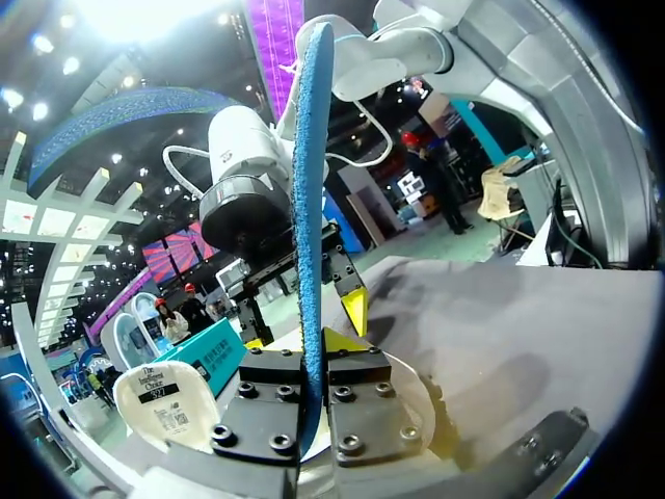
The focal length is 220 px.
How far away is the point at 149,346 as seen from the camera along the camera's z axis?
385.9 centimetres

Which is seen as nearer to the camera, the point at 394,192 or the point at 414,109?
the point at 414,109

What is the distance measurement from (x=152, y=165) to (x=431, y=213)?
282.38 inches

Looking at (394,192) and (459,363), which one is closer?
(459,363)

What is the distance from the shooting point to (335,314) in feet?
1.903

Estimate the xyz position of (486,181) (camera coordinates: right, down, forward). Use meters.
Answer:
(1.551, -0.643, 1.612)

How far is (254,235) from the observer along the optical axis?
18.9 centimetres

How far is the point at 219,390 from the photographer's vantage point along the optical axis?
0.408 meters

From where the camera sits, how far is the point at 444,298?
30.5cm

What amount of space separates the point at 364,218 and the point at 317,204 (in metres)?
6.150

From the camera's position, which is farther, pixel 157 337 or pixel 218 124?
pixel 157 337

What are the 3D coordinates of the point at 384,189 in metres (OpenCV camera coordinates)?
(1.712, -1.672, 5.938)

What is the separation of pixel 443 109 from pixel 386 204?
3.076 metres

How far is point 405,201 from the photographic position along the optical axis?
18.505 feet

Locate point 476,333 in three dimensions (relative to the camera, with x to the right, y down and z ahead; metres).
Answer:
(0.168, 0.094, 0.188)

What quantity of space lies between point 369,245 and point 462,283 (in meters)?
5.915

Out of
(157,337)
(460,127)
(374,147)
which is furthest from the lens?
(374,147)

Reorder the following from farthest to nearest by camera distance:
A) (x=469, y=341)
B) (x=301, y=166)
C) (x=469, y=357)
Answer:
(x=469, y=341), (x=469, y=357), (x=301, y=166)

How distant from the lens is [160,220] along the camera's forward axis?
18.024ft

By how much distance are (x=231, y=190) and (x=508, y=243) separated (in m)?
2.198

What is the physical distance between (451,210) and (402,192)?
9.585ft

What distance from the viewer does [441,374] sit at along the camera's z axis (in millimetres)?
171

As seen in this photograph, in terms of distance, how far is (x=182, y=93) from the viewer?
2917 millimetres
